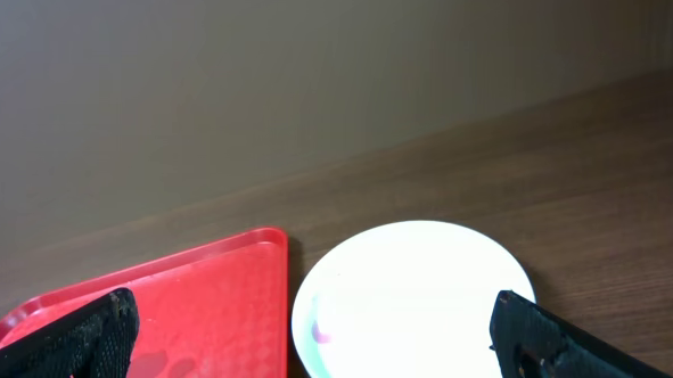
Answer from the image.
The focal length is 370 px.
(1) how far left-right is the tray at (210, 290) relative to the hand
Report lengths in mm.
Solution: Left 121 millimetres.
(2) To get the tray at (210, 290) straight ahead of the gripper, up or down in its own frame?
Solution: Down.
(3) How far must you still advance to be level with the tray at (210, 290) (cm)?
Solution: 25.3 centimetres.
